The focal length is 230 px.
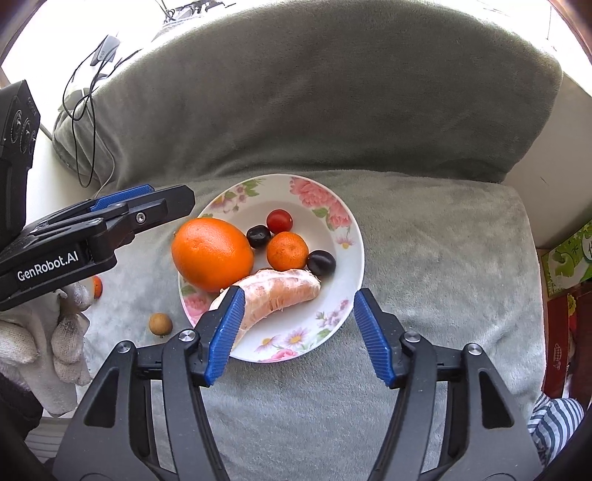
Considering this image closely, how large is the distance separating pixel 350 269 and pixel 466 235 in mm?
133

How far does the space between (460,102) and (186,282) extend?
320 millimetres

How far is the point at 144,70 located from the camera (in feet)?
0.512

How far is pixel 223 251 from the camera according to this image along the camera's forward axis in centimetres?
17.2

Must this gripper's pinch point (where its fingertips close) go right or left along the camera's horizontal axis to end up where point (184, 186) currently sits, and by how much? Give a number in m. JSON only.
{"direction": "left", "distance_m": 0.066}

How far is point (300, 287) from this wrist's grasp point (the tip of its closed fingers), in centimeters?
4.4

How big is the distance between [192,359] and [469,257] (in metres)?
0.238

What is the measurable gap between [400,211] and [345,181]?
7.0cm

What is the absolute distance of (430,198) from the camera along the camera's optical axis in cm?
21.3

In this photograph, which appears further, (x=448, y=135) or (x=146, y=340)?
(x=146, y=340)

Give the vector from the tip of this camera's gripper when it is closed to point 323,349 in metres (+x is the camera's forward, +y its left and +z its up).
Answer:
(0.048, -0.021, -0.063)

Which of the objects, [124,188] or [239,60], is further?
[124,188]

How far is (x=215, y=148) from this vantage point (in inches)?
10.81

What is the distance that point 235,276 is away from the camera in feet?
0.591

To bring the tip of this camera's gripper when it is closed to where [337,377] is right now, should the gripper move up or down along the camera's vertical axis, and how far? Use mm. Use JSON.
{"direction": "down", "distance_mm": 86}

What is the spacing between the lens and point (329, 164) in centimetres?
26.1

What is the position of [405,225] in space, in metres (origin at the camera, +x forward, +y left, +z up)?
(0.209, -0.107, 0.008)

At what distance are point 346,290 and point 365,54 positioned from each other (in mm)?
194

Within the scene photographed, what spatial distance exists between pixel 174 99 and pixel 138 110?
6.4 centimetres

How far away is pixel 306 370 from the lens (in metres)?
0.172

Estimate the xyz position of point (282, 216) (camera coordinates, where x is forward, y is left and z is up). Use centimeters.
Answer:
(21.6, 1.5, 1.6)

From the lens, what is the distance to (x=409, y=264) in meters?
0.192

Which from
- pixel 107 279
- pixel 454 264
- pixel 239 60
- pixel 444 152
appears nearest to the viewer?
pixel 239 60

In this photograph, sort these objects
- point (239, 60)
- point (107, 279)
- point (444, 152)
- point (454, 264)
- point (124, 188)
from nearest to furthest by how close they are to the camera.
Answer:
1. point (239, 60)
2. point (454, 264)
3. point (444, 152)
4. point (107, 279)
5. point (124, 188)

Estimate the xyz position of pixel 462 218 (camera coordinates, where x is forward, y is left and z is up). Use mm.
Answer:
(195, -175, 16)

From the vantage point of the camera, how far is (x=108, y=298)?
0.251 m

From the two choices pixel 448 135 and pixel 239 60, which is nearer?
pixel 239 60
